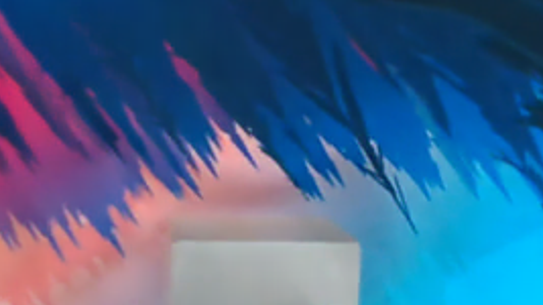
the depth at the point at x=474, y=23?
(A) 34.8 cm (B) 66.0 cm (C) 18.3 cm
A
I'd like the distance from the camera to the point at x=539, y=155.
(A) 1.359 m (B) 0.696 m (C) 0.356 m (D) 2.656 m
C
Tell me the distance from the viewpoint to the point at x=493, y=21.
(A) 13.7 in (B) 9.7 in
A
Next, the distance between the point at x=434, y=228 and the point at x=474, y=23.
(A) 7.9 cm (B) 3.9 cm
A
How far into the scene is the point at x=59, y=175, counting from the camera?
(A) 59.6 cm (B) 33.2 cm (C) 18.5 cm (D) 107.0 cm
B
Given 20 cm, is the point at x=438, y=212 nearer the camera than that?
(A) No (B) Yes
A
